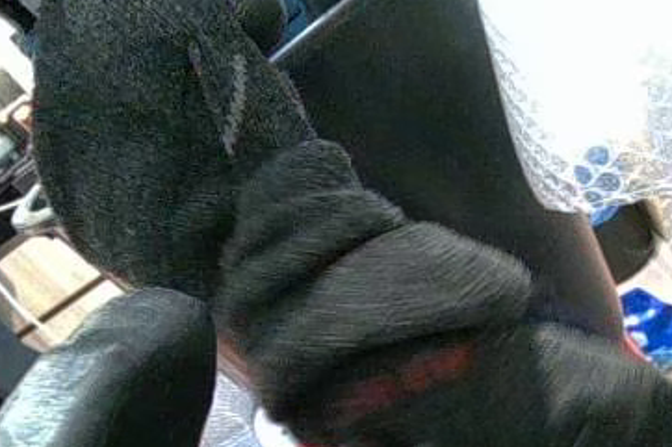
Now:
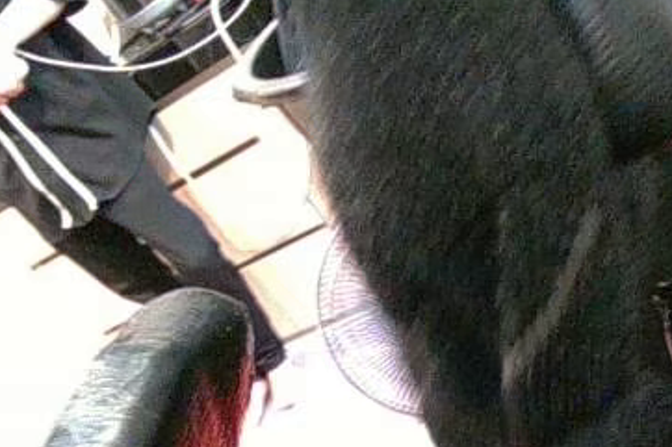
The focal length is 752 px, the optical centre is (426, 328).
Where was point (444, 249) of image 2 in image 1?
moved
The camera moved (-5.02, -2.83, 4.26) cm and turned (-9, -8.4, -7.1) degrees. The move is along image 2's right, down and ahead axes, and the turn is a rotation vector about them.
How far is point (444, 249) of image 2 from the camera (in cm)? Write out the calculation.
Match in image 1: it moved, so can't triangulate
Depth ≈ 7.9 cm
